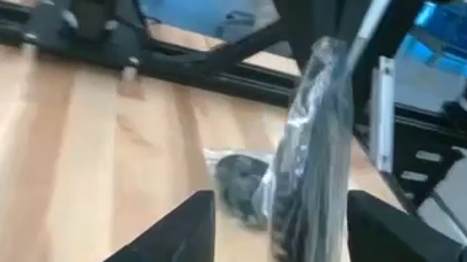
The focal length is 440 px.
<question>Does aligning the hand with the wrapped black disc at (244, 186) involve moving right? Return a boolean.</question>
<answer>False</answer>
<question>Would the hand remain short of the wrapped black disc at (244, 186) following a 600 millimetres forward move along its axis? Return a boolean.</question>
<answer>False</answer>
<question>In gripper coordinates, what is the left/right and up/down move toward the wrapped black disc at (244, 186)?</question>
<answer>Left by 14 millimetres; down by 123 millimetres</answer>
